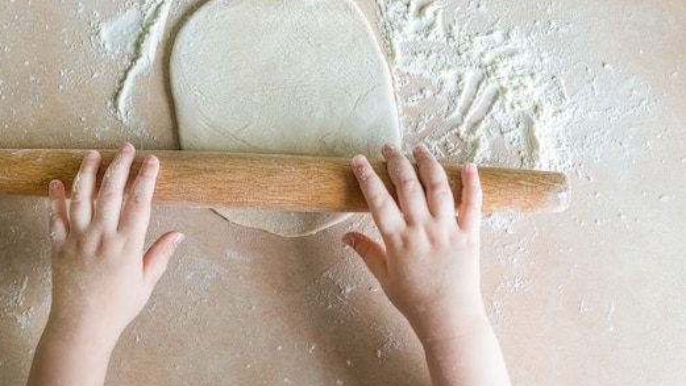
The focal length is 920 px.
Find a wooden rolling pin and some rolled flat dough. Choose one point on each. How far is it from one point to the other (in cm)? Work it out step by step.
Wooden rolling pin: pixel (231, 181), depth ≈ 57.6 cm
Rolled flat dough: pixel (281, 83), depth ≈ 63.3 cm
Gap across the image ≈ 7.3 cm
Depth gap = 63.3 - 57.6 = 5.7 cm
Distance = √(gap across the image² + depth gap²) = √(7.3² + 5.7²) = 9.3 cm
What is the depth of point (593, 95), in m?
0.656
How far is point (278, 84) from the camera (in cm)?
63.2
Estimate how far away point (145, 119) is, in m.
0.645
